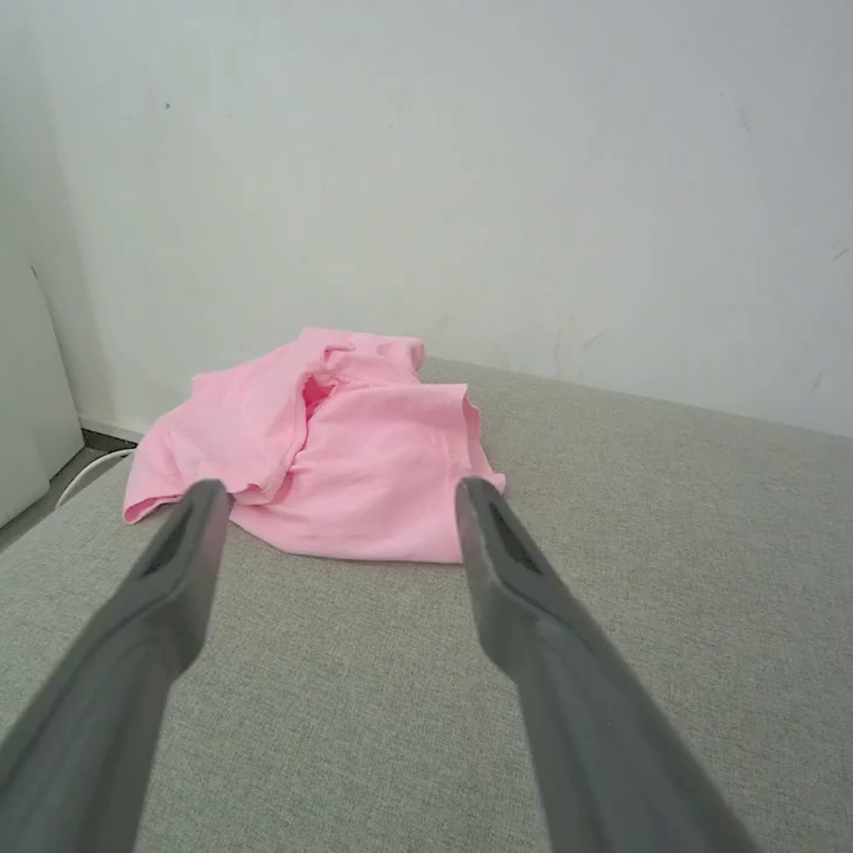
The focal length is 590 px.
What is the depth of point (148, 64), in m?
0.710
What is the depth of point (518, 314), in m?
0.685
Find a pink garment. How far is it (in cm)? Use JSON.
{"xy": [337, 442], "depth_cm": 34.5}
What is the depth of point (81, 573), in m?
0.330
